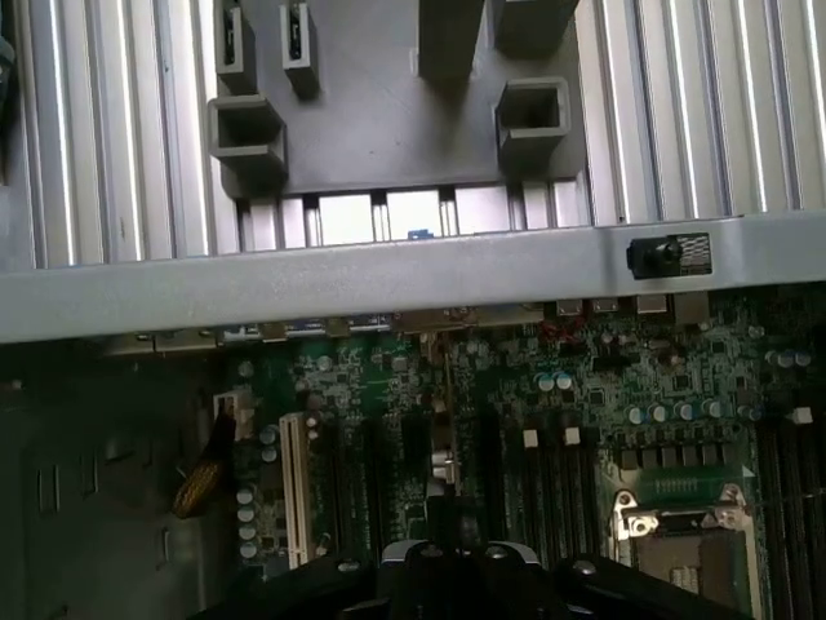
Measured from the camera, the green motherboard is 263 mm away.
